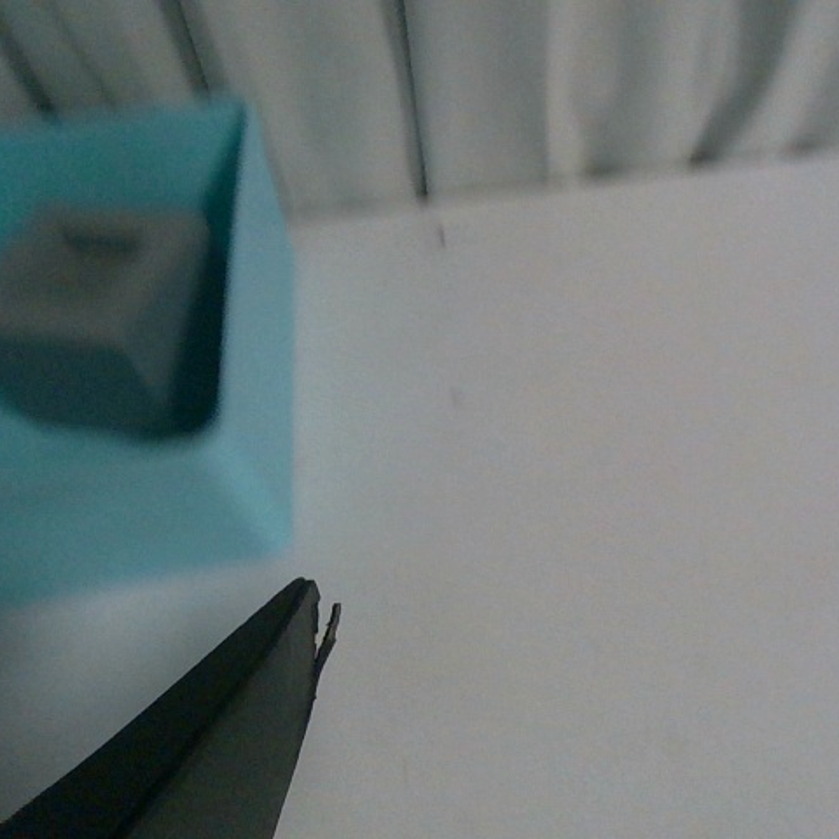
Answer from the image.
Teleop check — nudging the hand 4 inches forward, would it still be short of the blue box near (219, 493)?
Yep
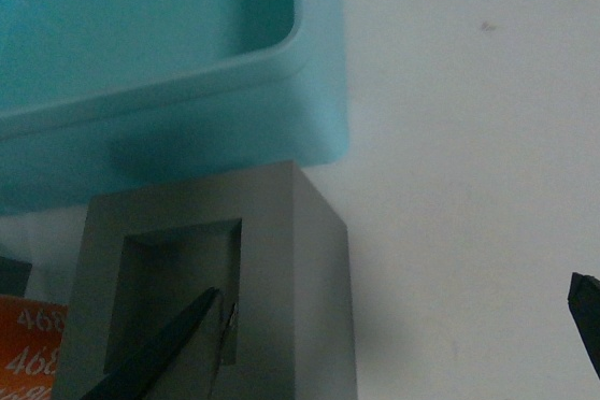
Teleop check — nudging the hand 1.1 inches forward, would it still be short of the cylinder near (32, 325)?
Yep
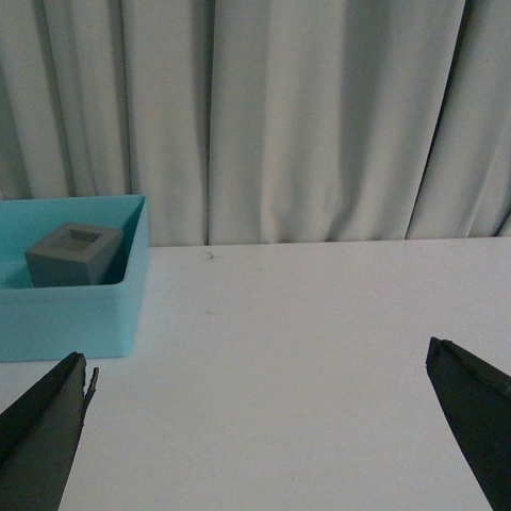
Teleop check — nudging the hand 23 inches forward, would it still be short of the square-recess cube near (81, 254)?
Nope
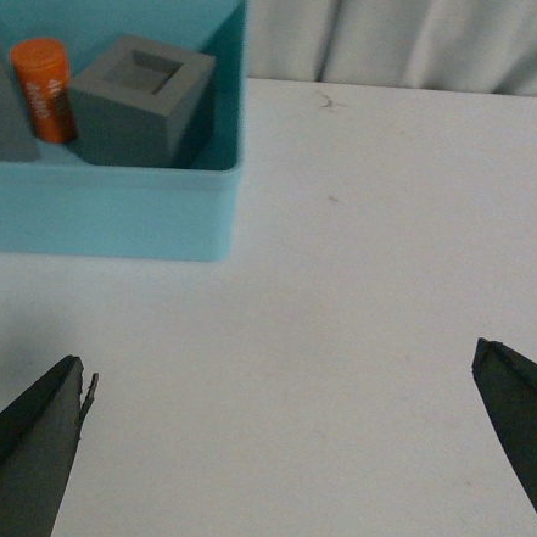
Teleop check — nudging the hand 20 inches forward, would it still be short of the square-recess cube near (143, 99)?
Nope
